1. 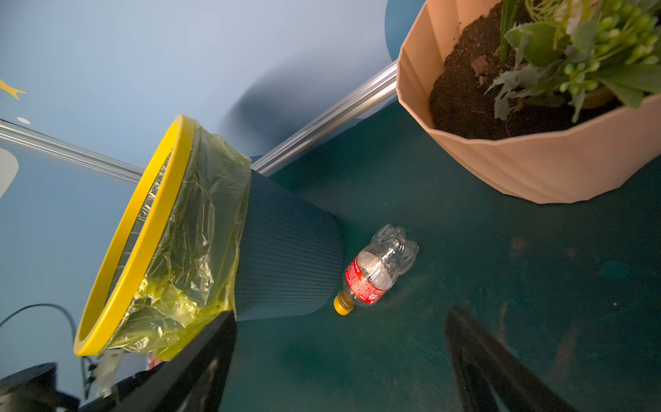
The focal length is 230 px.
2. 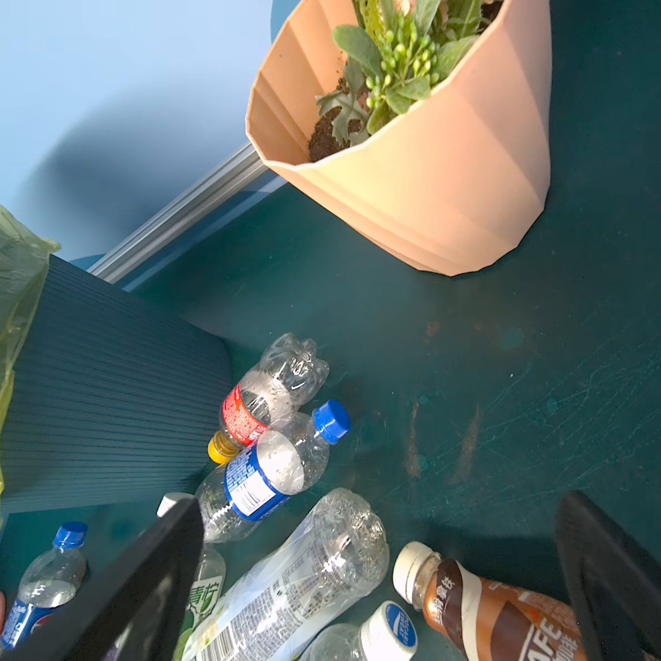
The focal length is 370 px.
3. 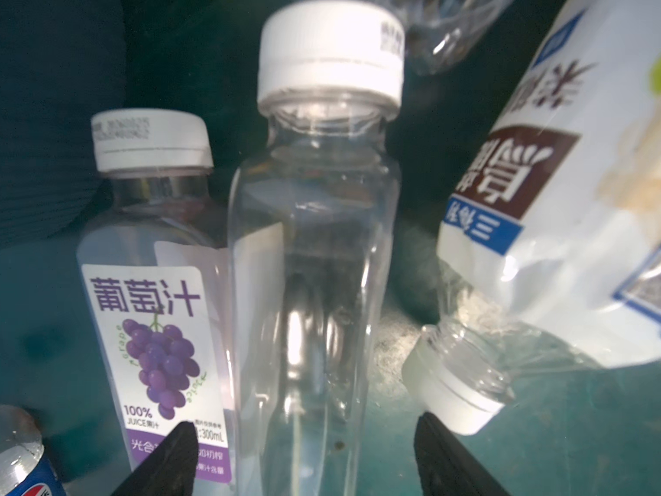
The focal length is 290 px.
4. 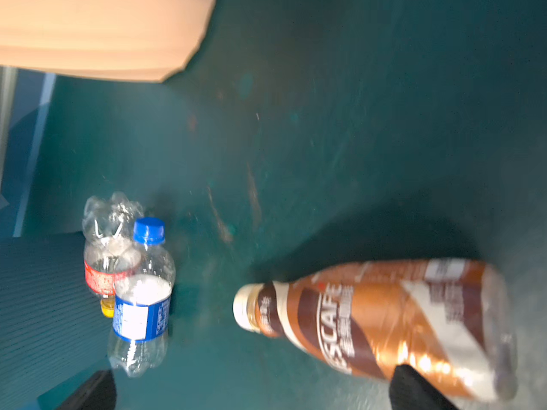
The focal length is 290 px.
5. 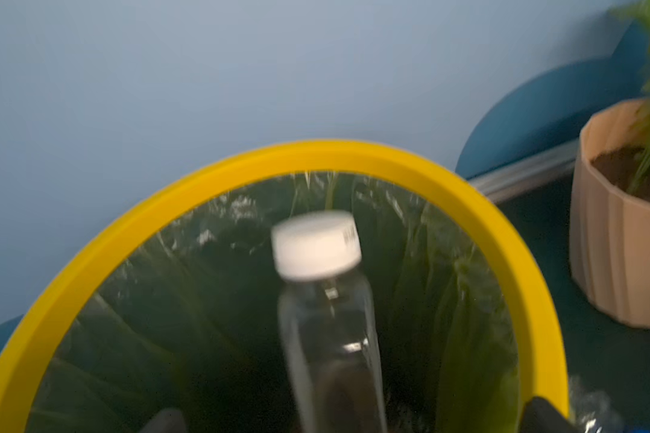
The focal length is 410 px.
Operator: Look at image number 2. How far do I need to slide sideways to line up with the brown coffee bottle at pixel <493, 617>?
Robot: 7.0 cm to the right
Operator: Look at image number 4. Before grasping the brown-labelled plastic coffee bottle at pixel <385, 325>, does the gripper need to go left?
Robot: nope
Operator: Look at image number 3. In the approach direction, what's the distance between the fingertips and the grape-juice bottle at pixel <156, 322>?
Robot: roughly 3.0 cm
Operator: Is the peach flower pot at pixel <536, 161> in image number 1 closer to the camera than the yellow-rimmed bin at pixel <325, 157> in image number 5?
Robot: yep
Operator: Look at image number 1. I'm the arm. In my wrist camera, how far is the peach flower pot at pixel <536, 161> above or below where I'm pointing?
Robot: 3.5 cm up
